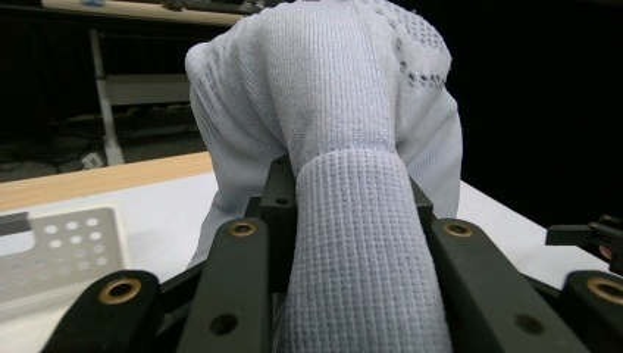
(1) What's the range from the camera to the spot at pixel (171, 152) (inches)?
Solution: 70.6
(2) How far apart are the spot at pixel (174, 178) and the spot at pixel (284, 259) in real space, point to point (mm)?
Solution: 431
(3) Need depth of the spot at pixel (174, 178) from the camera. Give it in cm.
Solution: 46.9
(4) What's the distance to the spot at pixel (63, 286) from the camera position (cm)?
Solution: 29.3
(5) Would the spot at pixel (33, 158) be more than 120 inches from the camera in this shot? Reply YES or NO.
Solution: NO
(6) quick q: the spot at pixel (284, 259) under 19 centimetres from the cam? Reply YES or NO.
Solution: YES
